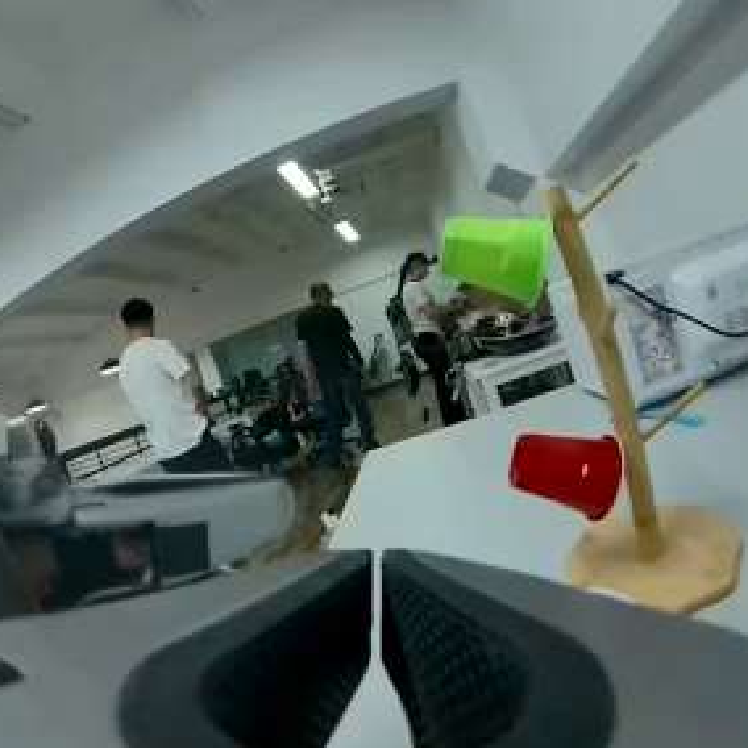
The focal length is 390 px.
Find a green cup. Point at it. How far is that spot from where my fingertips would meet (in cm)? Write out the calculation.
Where the fingertips would meet: pixel (348, 533), depth ≈ 10.7 cm
Green cup: pixel (485, 254), depth ≈ 28.0 cm
Ahead = object depth - fingertip depth = 28.0 - 10.7 = 17.3 cm
Right of the fingertips ≈ 9.0 cm
Down from the fingertips ≈ -12.1 cm
Total distance = √(ahead² + right² + down²) = √(17.3² + 9.0² + (-12.1)²) = 22.9 cm
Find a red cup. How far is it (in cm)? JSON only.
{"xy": [580, 472], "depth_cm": 27.7}
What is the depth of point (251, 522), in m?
0.152
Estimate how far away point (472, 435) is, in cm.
85.1
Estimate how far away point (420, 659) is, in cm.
8.3
